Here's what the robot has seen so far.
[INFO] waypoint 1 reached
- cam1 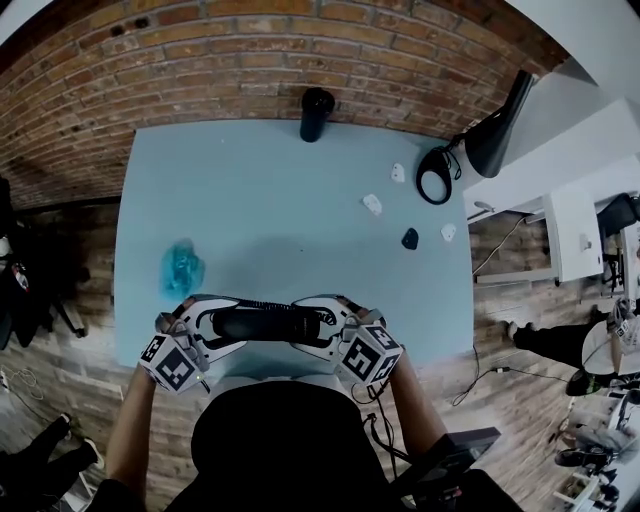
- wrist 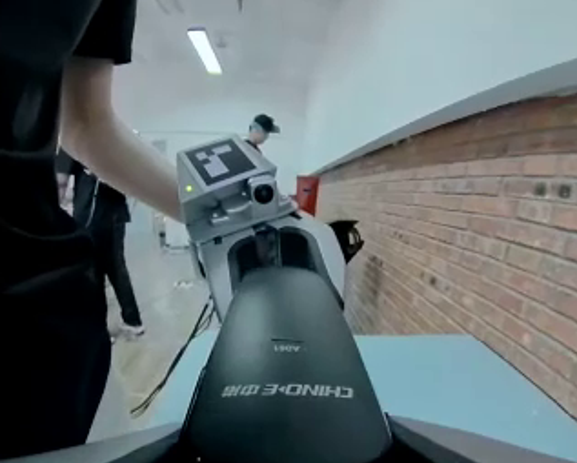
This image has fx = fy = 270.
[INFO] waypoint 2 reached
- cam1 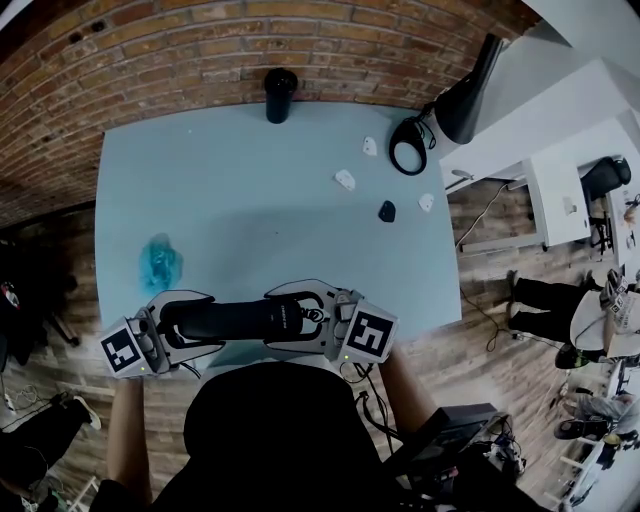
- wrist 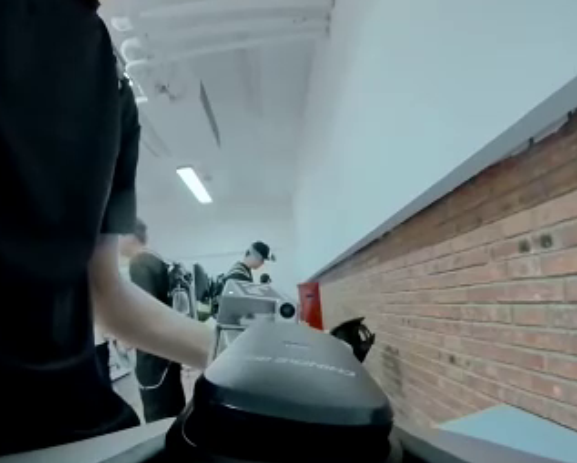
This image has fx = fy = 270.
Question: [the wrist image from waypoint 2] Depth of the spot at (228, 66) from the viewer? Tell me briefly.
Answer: Maybe 2.223 m.

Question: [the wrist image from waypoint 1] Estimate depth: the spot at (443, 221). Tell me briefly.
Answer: The spot at (443, 221) sits about 0.954 m away.

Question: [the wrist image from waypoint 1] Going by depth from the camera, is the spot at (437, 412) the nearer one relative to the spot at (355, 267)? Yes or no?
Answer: yes

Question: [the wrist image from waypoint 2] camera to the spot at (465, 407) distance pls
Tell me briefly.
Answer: It's roughly 0.746 m from the lens.

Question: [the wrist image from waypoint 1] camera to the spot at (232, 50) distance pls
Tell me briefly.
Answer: Somewhere near 3.493 m.

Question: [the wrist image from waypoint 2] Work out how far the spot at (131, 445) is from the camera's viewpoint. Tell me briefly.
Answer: It's 0.062 m away.

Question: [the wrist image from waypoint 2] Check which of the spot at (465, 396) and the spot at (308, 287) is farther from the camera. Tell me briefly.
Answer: My answer is the spot at (308, 287).

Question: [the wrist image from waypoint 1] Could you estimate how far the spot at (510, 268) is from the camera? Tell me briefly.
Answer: The spot at (510, 268) sits about 0.601 m away.

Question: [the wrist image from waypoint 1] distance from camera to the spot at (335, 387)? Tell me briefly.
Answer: Maybe 0.091 m.

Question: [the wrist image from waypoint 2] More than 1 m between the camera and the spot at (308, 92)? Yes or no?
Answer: yes

